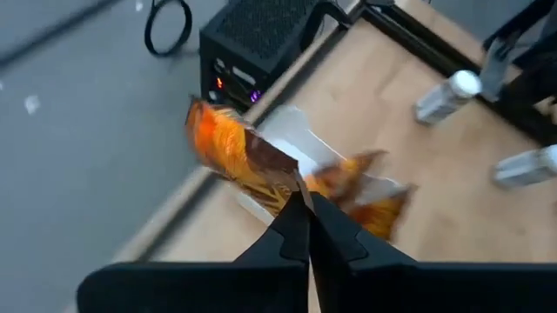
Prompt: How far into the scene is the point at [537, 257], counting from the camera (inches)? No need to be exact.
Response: 19

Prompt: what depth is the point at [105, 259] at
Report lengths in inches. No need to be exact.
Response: 41

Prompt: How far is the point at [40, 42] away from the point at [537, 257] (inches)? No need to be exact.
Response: 73

